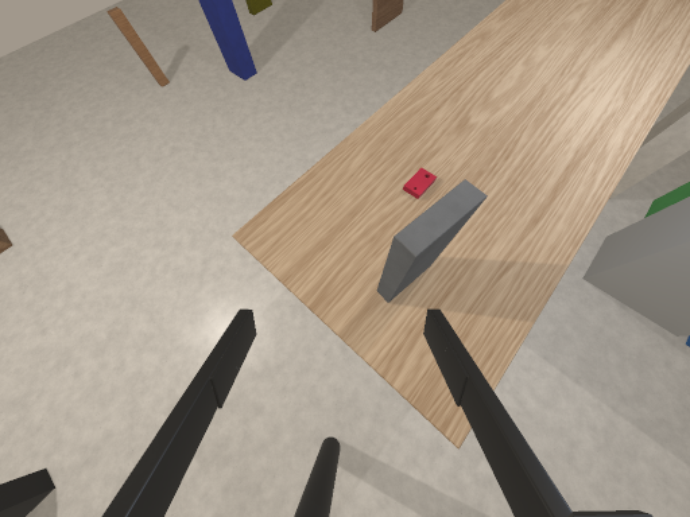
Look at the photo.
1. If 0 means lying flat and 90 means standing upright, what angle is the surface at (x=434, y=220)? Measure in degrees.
0 degrees
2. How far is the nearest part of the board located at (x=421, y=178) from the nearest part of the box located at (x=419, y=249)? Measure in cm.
13.2 cm
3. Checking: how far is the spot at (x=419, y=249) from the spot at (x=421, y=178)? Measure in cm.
34.3 cm
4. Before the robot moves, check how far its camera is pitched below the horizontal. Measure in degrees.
68 degrees
